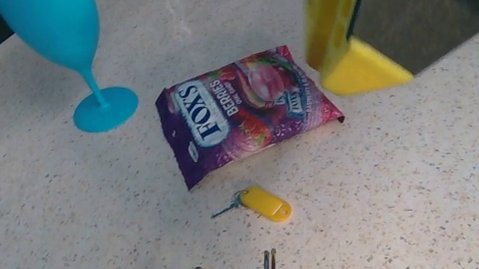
length the snack packet please
Use inches.
Approximately 6.1 in.
Where along the depth axis is the key at (235, 204), counting from the camera (inches)?
Approximately 13.8 in.
what is distance of the snack packet to the camera
Use inches.
Approximately 15.0 in.
Estimate how far the key at (235, 204) lies from the snack packet at (237, 109) in the physical scene. Use inches.
Approximately 3.7 in.
